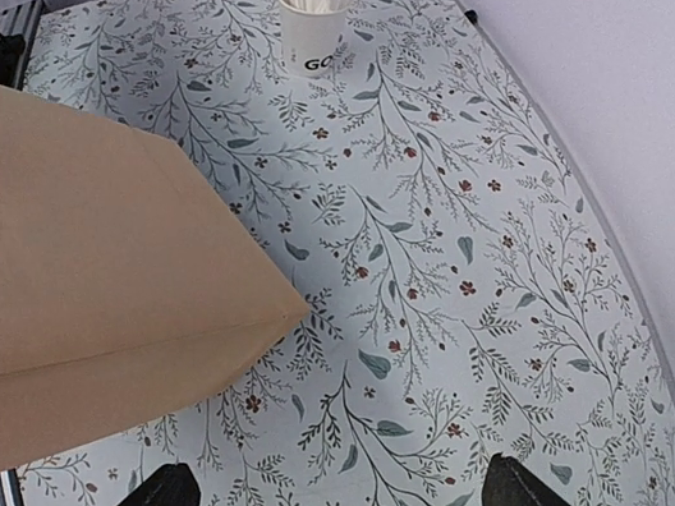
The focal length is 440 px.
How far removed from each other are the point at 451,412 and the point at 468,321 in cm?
9.1

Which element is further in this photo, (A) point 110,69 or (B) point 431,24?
(B) point 431,24

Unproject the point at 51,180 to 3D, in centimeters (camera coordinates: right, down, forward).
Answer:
(-15.4, -4.0, 19.8)

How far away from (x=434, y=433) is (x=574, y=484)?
0.556ft

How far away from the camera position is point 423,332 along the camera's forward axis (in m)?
0.402

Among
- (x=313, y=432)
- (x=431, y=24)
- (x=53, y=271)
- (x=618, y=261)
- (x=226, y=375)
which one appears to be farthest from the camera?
(x=431, y=24)

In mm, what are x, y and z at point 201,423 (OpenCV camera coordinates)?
(-116, 145, 339)

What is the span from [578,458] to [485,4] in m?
0.683

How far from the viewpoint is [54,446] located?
17.3cm

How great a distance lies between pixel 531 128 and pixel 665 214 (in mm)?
217

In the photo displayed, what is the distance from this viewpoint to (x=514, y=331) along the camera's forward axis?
41.4 cm

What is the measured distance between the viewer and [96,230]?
20.3 centimetres

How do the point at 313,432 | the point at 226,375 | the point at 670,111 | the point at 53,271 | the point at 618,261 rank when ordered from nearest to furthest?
the point at 53,271 → the point at 226,375 → the point at 313,432 → the point at 670,111 → the point at 618,261

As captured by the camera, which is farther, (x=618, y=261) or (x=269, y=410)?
(x=618, y=261)

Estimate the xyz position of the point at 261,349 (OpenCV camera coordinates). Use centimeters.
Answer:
(-6.1, 7.7, 34.0)

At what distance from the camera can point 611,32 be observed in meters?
0.420

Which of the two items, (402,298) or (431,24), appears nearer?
(402,298)

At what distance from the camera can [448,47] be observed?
1.954ft

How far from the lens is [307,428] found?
1.150 ft

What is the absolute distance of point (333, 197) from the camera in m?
0.451

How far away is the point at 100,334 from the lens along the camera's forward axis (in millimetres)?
162

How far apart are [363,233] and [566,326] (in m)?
0.245

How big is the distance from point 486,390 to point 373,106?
1.149 ft
